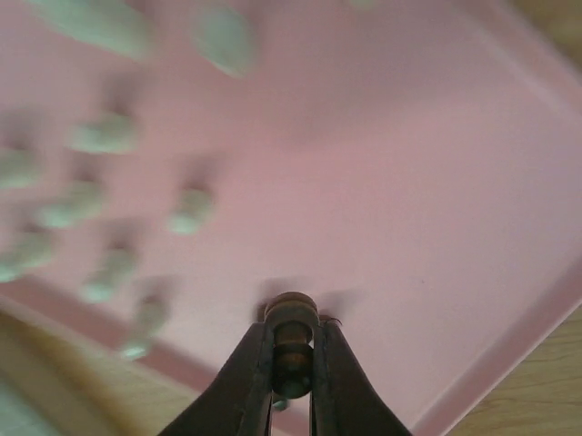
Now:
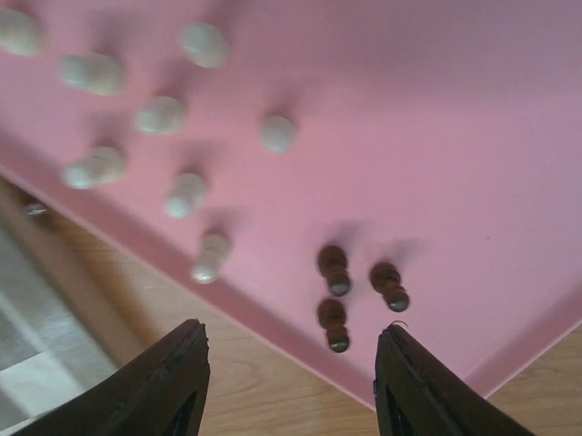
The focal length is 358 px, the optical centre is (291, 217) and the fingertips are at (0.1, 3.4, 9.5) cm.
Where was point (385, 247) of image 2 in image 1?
[320, 300]
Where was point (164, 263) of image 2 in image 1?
[102, 336]
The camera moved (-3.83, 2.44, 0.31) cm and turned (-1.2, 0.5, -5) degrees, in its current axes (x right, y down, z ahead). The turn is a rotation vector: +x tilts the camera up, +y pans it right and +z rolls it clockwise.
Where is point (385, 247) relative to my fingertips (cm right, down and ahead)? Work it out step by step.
Match in image 1: (320, 300)
Lens distortion: small
Without the rotation = (320, 300) rotated by (1.2, -0.5, 5) degrees = (310, 294)
Shift in x = 310 - 385 = -75 px
Pixels from centre = 310 - 291 = 19 px
Depth = (focal length * move right - pixels from centre * move ahead) / shift = (358 * (-3.83) - 19 * 0.31) / (-75) = (-1371.14 - 5.89) / (-75) = -1377.03 / (-75) = 18.4 cm
Right of the camera = (x - centre x) * depth / focal length = (385 - 291) * 18.4 / 358 = 4.8 cm
Down from the camera = (y - centre y) * depth / focal length = (247 - 217) * 18.4 / 358 = 1.5 cm
From the fingertips = (right, down, depth) - fingertips = (4.8, 1.5, 18.4) - (0.1, 3.4, 9.5) = (4.7, -1.9, 8.9) cm
Would closing now pinch that exact spot? no
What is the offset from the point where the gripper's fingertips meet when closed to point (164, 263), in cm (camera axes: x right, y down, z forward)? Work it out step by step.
Match in image 1: (102, 336)
Lens distortion: small
Without the rotation = (102, 336) rotated by (1.2, -0.5, 5) degrees = (90, 311)
Shift in x = 90 - 164 = -74 px
Pixels from centre = 90 - 291 = -201 px
Depth = (focal length * move right - pixels from centre * move ahead) / shift = (358 * (-3.83) - (-201) * 0.31) / (-74) = (-1371.14 - (-62.31)) / (-74) = -1308.83 / (-74) = 17.7 cm
Right of the camera = (x - centre x) * depth / focal length = (164 - 291) * 17.7 / 358 = -6.3 cm
Down from the camera = (y - centre y) * depth / focal length = (263 - 217) * 17.7 / 358 = 2.3 cm
From the fingertips = (right, down, depth) - fingertips = (-6.3, 2.3, 17.7) - (0.1, 3.4, 9.5) = (-6.4, -1.1, 8.2) cm
Would closing now pinch that exact spot? no
